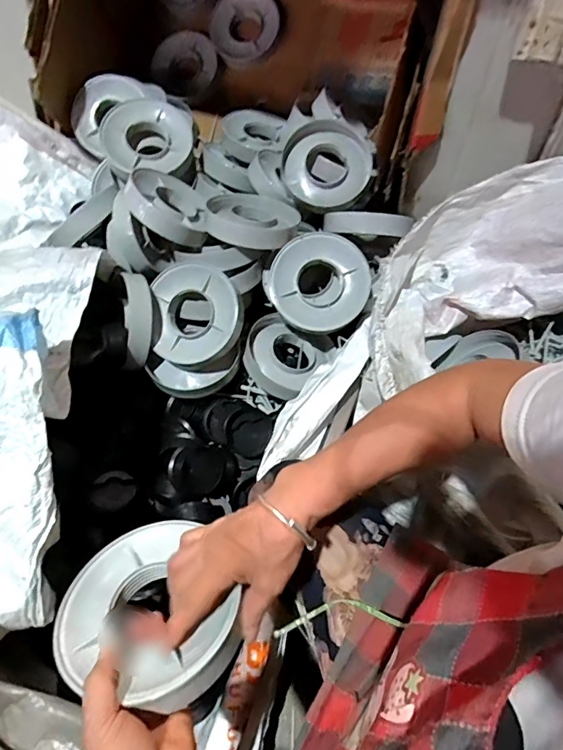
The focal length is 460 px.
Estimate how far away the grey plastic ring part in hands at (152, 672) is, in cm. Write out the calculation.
Edges: (160, 521), (160, 715)
True size ≈ 17.1 cm
Size in pixels = 715 − 521 = 194 px
Distance from the camera = focal length × true size ÷ size in pixels = 460 × 17.1 ÷ 194 = 40.5 cm
